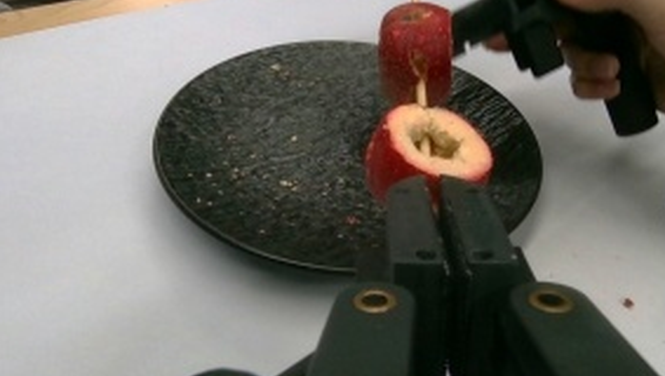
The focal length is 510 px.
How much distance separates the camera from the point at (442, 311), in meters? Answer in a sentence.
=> The depth of the point at (442, 311) is 0.077 m.
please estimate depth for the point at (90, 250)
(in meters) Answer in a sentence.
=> The point at (90, 250) sits 0.243 m from the camera.
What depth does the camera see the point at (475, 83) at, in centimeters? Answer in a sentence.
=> Looking through the camera, the point at (475, 83) is about 33.1 cm away.
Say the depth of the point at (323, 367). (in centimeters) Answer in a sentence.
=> From where the picture was taken, the point at (323, 367) is about 5.8 cm away.
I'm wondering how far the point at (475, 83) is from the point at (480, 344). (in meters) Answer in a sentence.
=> Going straight from the point at (480, 344) to the point at (475, 83) covers 0.282 m.
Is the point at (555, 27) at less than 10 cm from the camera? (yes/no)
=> no
